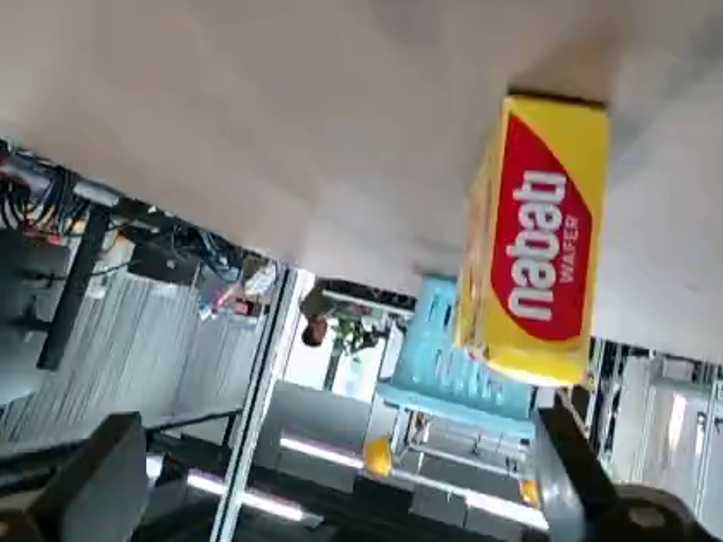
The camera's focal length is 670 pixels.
Sighting down the gripper, is the yellow box at (532,238) within 5 centimetres of that line?
no
If the gripper moves 12 centimetres in the direction it points, is it still short of the yellow box at (532,238), or not?
no
